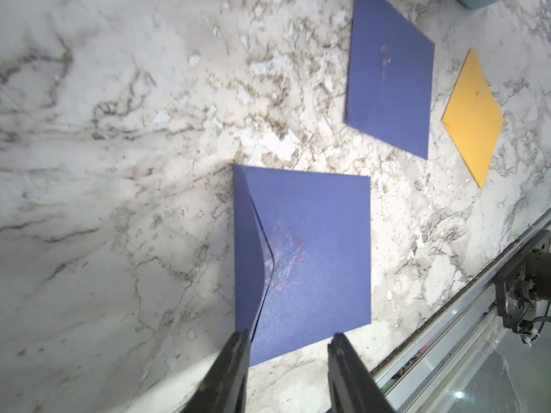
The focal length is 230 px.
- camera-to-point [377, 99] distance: 0.184 meters
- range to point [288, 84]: 0.148 meters
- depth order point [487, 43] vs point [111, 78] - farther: point [487, 43]
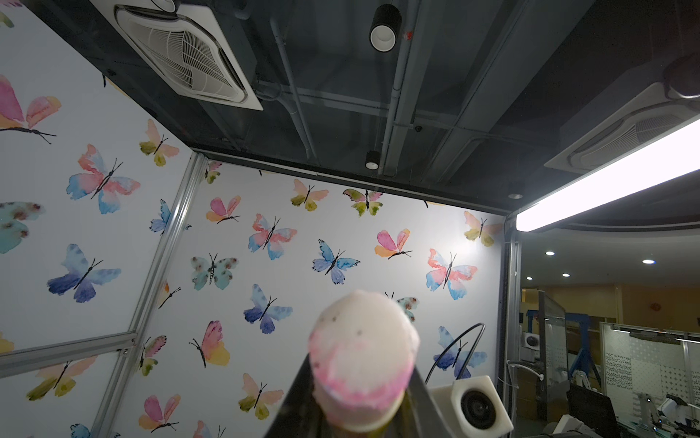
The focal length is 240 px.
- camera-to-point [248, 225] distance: 0.778 meters
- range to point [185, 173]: 0.789 meters
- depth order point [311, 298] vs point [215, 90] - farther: point [215, 90]
